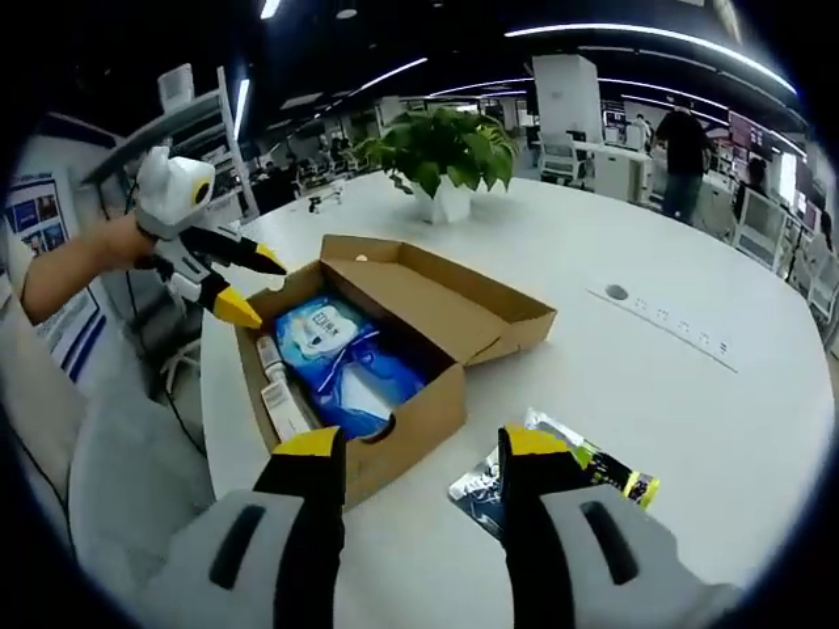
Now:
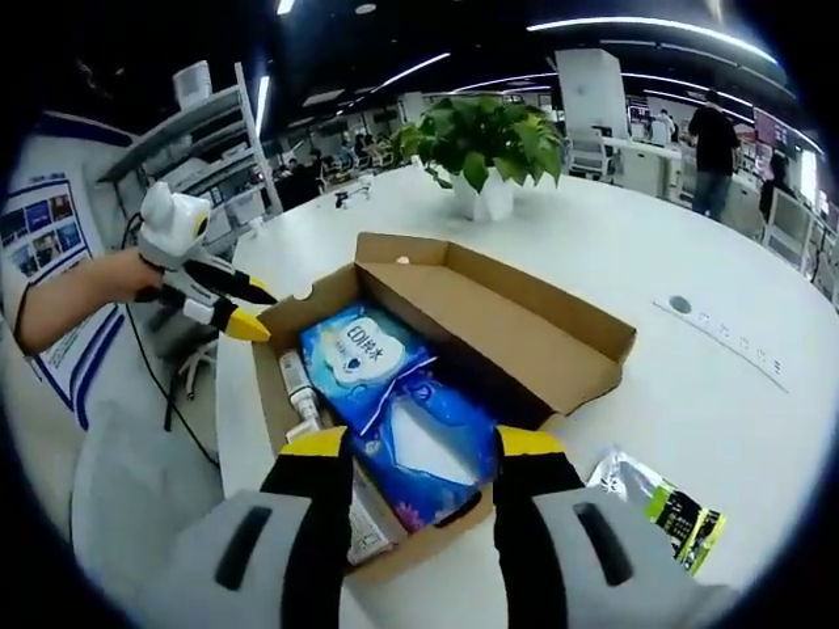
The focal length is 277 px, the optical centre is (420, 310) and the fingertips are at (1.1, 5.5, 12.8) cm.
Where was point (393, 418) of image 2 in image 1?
[343, 378]
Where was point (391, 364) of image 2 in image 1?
[344, 339]
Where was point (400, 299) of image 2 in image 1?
[356, 290]
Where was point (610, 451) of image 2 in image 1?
[530, 412]
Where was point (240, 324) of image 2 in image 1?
[227, 306]
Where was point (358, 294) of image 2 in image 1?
[323, 286]
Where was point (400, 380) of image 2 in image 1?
[350, 349]
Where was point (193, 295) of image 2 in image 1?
[182, 269]
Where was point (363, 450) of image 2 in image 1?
[318, 401]
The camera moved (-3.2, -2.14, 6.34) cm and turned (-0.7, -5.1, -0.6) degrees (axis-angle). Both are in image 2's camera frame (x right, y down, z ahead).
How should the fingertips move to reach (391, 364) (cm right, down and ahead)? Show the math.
In image 1: (344, 339)
Lens distortion: small
Without the rotation = (344, 339) rotated by (0.7, 5.1, 0.6) degrees = (370, 334)
Disparity in y = 334 - 364 = -30 px
Pixels from centre = 334 - 310 = 24 px
Depth = (focal length × move down - pixels from centre × move ahead) / disparity = (277 × (-2.14) - 24 × 6.34) / (-30) = (-592.78 - 152.16) / (-30) = -744.94 / (-30) = 24.8 cm
Right of the camera ≈ -2.7 cm
Down from the camera ≈ 5.0 cm
From the fingertips = (right, down, depth) - fingertips = (-2.7, 5.0, 24.8) - (1.1, 5.5, 12.8) = (-3.8, -0.5, 12.0) cm
Between the fingers? no
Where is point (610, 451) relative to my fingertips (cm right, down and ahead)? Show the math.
In image 1: (530, 412)
Lens distortion: too large to triangulate
Depth ≈ 17.0 cm
Right of the camera ≈ 16.1 cm
Down from the camera ≈ 12.0 cm
From the fingertips = (right, down, depth) - fingertips = (16.1, 12.0, 17.0) - (1.1, 5.5, 12.8) = (15.0, 6.5, 4.2) cm
Between the fingers? no
